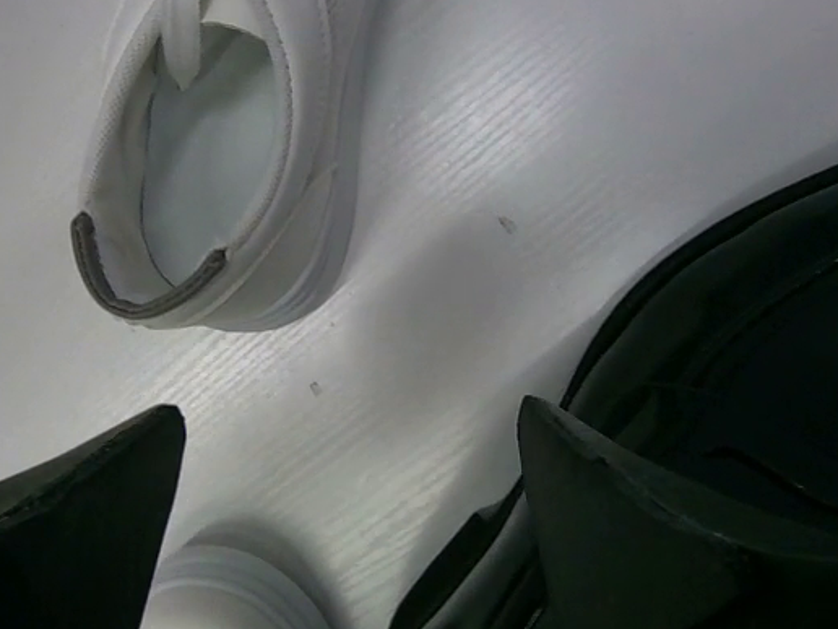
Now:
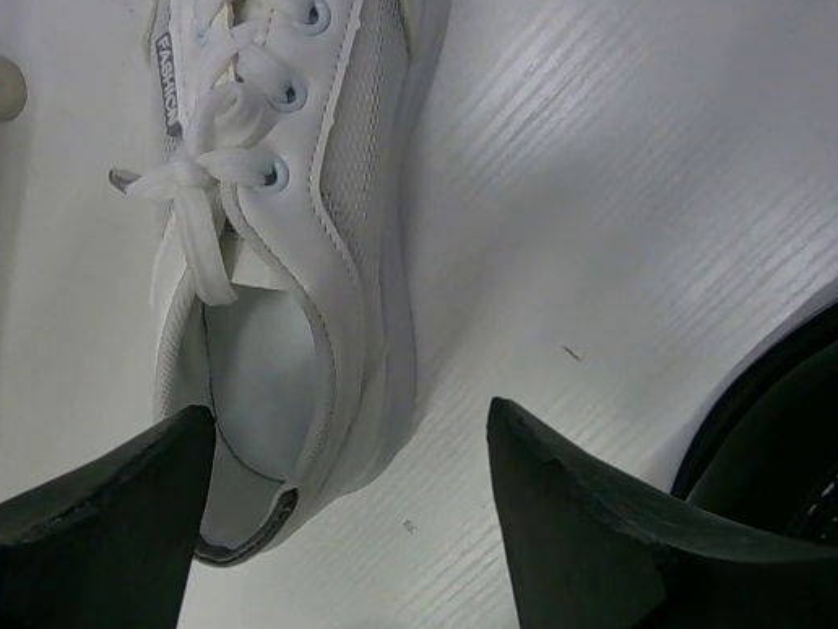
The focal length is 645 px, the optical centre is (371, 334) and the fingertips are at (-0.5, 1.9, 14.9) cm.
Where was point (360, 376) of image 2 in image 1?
[310, 163]
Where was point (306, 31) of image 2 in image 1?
out of view
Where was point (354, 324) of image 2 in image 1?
[317, 98]
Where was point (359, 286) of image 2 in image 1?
[329, 60]
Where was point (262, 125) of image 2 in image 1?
out of view
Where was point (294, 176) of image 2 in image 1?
out of view
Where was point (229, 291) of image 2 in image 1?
[196, 40]
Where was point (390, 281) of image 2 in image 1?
[350, 94]
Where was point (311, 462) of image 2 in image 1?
[249, 228]
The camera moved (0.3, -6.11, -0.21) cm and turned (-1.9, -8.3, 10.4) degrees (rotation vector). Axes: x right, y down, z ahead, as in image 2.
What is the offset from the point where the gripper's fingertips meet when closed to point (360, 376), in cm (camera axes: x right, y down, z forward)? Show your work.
Match in image 1: (310, 163)
Lens distortion: small
Without the rotation = (310, 163) rotated by (1.9, 8.3, -10.4) degrees = (371, 147)
Parallax in y = 147 − 376 = -229 px
Pixels from centre = 147 − 334 = -187 px
Depth = (focal length × move down − pixels from centre × move ahead) ÷ parallax = (645 × (-6.11) − (-187) × (-0.21)) ÷ (-229) = (-3940.95 − 39.27) ÷ (-229) = -3980.22 ÷ (-229) = 17.4 cm
Right of the camera = (x − centre x) × depth ÷ focal length = (360 − 371) × 17.4 ÷ 645 = -0.3 cm
Down from the camera = (y − centre y) × depth ÷ focal length = (376 − 334) × 17.4 ÷ 645 = 1.1 cm
From the fingertips = (right, down, depth) − fingertips = (-0.3, 1.1, 17.4) − (-0.5, 1.9, 14.9) = (0.2, -0.8, 2.5) cm
Between the fingers? no
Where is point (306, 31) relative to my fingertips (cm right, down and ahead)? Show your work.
Match in image 1: out of view, so can't triangulate
Depth by eye ≈ 15.6 cm
Right of the camera = (x − centre x) × depth ÷ focal length = (306 − 371) × 15.6 ÷ 645 = -1.6 cm
Down from the camera = (y − centre y) × depth ÷ focal length = (31 − 334) × 15.6 ÷ 645 = -7.3 cm
From the fingertips = (right, down, depth) − fingertips = (-1.6, -7.3, 15.6) − (-0.5, 1.9, 14.9) = (-1.1, -9.2, 0.7) cm
Between the fingers? no
